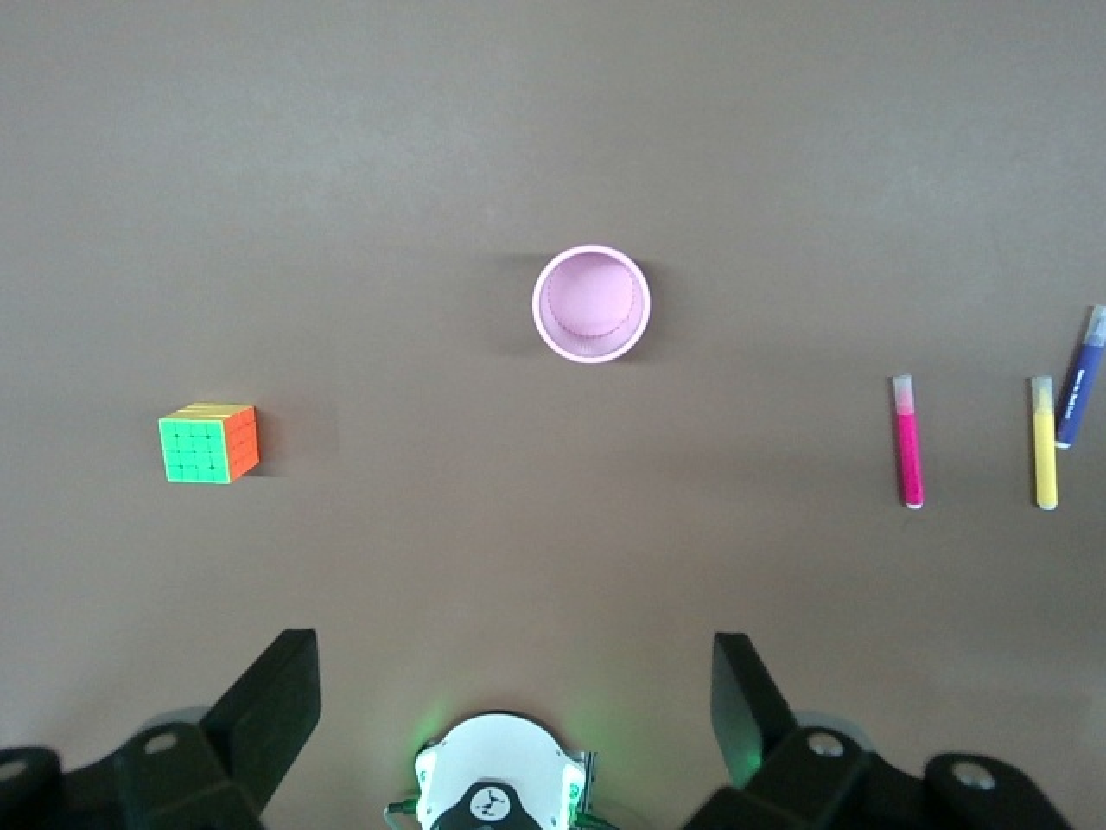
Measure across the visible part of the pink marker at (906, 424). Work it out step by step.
Actual size: about 13.1 cm
Endpoints: (902, 375), (914, 509)
Apparent size = sqrt((914 - 902)^2 + (509 - 375)^2) = 135 px
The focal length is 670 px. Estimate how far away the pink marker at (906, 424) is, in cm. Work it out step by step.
Depth = focal length * actual size / apparent size = 670 * 13.1 / 135 = 65.0 cm
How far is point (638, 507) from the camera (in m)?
0.661
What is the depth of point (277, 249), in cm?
60.9
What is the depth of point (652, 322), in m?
0.612
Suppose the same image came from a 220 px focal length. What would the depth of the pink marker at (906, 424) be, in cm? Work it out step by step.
Depth = focal length * actual size / apparent size = 220 * 13.1 / 135 = 21.3 cm
